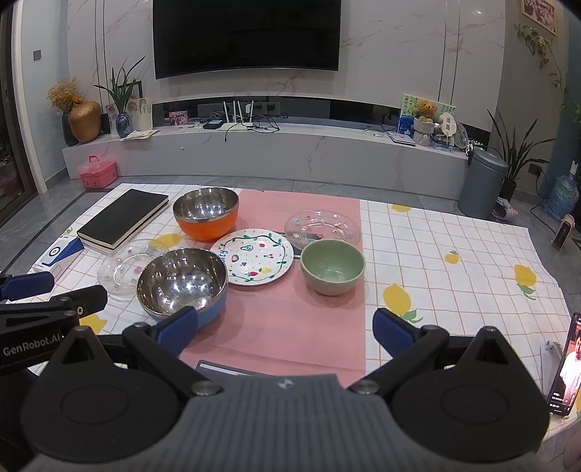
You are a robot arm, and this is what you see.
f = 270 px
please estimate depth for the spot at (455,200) 1.537 meters
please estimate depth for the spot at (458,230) 0.555 meters
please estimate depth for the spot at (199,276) 0.376 meters
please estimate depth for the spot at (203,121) 1.682 meters
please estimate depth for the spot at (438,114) 1.394 meters
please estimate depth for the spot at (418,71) 1.301 meters
